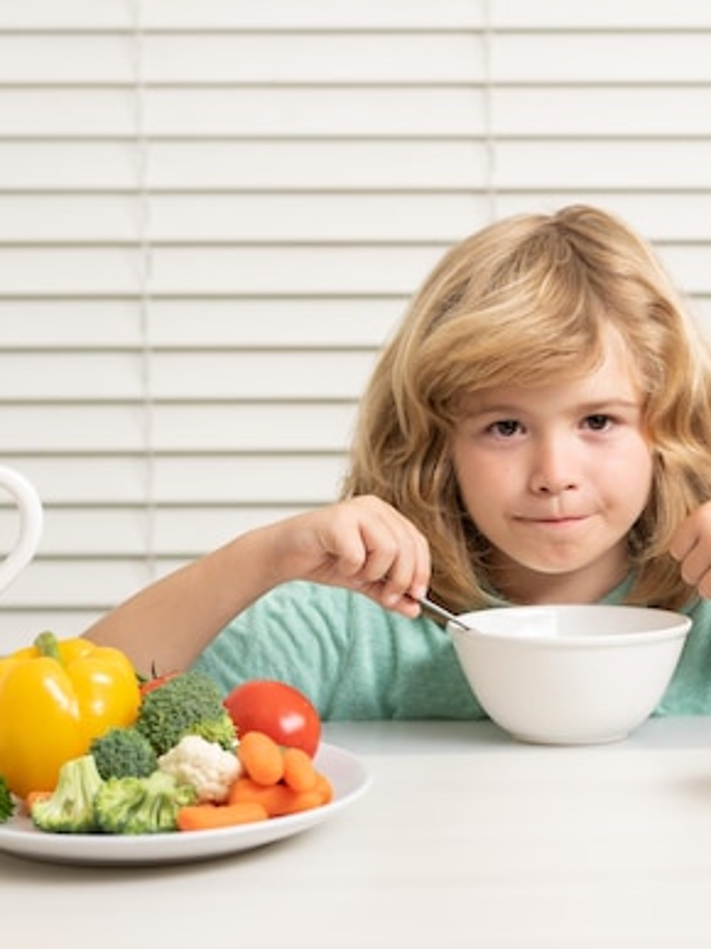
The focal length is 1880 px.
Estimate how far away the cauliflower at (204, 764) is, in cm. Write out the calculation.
Edge pixels: (158, 757), (227, 797)
Physical size ~ 4.9 cm
Size in the image = sqrt((227 - 158)**2 + (797 - 757)**2) = 80 px
Depth = focal length * physical size / size in the image = 1880 * 4.9 / 80 = 115.2 cm
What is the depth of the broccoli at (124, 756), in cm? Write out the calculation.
Edge pixels: (90, 753), (156, 753)
Physical size ~ 4.1 cm
Size in the image = 156 - 90 = 66 px
Depth = focal length * physical size / size in the image = 1880 * 4.1 / 66 = 116.8 cm
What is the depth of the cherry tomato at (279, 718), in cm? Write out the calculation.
Edge pixels: (225, 698), (321, 727)
Physical size ~ 6.7 cm
Size in the image = sqrt((321 - 225)**2 + (727 - 698)**2) = 100 px
Depth = focal length * physical size / size in the image = 1880 * 6.7 / 100 = 126.0 cm
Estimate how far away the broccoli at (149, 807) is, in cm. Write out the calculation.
Edge pixels: (94, 807), (193, 799)
Physical size ~ 5.9 cm
Size in the image = sqrt((193 - 94)**2 + (807 - 799)**2) = 99 px
Depth = focal length * physical size / size in the image = 1880 * 5.9 / 99 = 112.0 cm
